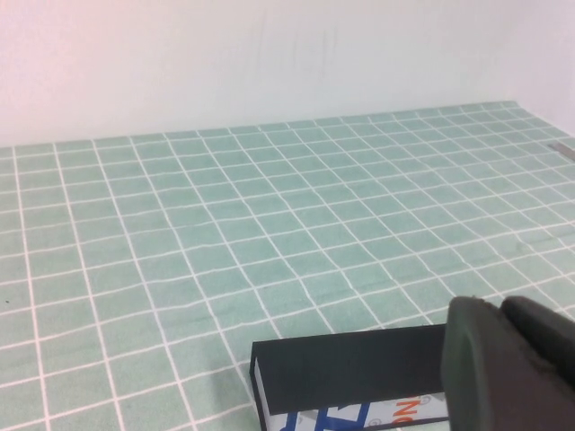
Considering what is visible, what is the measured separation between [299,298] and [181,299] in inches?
4.43

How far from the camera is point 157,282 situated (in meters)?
0.525

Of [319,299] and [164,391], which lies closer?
[164,391]

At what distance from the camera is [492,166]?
2.691 feet

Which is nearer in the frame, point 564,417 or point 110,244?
point 564,417

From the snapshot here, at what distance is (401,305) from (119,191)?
0.353 metres

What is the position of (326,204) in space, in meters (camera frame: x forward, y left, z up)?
(0.680, -0.054, 0.024)

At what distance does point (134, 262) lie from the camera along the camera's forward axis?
0.546 metres

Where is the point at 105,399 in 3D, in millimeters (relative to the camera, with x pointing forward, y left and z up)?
(413, 134, -133)

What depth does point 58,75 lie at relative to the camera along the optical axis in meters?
0.688

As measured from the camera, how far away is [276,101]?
84.1 cm

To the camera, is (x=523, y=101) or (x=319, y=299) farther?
(x=523, y=101)

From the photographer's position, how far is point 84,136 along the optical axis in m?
0.746

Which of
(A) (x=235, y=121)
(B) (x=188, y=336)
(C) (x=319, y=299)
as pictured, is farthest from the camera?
(A) (x=235, y=121)

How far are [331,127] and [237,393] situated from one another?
0.549m

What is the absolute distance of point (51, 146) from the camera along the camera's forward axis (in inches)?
28.55

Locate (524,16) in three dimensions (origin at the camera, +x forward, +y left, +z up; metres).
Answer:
(0.941, -0.413, 0.357)

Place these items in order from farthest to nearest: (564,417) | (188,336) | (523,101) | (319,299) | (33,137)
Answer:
1. (523,101)
2. (33,137)
3. (319,299)
4. (188,336)
5. (564,417)

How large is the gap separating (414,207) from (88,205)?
397mm

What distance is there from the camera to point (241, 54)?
2.528 feet

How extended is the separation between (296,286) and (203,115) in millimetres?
368

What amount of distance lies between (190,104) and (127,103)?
0.290 ft

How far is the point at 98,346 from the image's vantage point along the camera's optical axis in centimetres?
45.4
